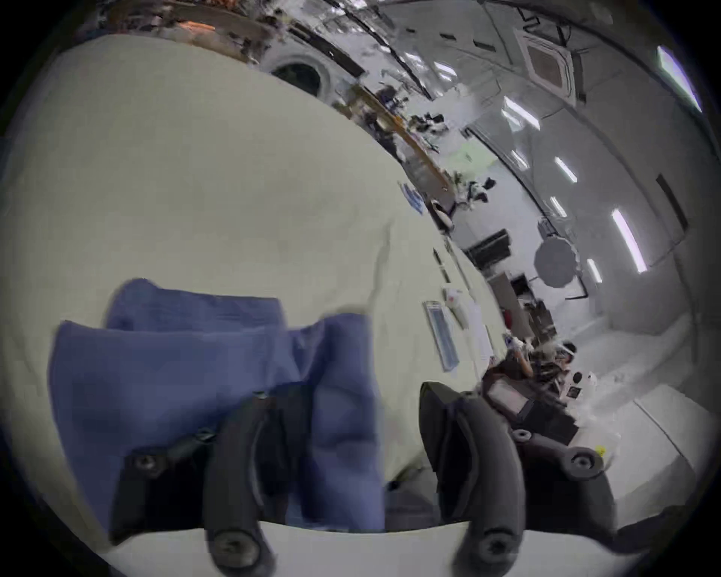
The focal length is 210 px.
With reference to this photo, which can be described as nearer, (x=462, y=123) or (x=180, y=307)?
(x=180, y=307)

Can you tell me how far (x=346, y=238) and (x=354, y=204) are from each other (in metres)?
0.117

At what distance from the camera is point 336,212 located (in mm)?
339

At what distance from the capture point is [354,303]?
0.898ft

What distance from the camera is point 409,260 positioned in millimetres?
475

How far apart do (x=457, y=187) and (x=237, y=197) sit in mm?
4469

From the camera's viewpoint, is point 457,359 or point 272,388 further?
point 457,359

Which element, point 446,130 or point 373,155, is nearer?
point 373,155

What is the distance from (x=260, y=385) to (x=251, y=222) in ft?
0.534

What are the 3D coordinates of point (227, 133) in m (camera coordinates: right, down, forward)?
(-0.198, -0.231, 0.220)

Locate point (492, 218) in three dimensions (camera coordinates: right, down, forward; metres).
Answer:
(3.716, -1.991, 5.085)

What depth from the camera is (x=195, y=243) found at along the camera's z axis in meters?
0.147

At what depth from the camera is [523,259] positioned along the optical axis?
486.5 cm

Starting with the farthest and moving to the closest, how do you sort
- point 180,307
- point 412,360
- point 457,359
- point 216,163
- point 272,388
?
1. point 457,359
2. point 412,360
3. point 216,163
4. point 272,388
5. point 180,307

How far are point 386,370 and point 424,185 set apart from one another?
5.026 metres

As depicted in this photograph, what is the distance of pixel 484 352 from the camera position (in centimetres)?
64.2

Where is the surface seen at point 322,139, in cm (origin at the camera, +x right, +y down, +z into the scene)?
(-9.7, -37.9, 45.3)

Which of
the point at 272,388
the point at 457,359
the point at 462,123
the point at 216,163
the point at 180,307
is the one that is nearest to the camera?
the point at 180,307

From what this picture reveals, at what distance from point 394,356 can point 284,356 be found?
170 millimetres

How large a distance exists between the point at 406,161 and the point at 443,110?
2741mm

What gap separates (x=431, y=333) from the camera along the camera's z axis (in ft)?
1.309

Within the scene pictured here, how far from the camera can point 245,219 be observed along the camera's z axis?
7.79 inches

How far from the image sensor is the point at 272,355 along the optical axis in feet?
0.521
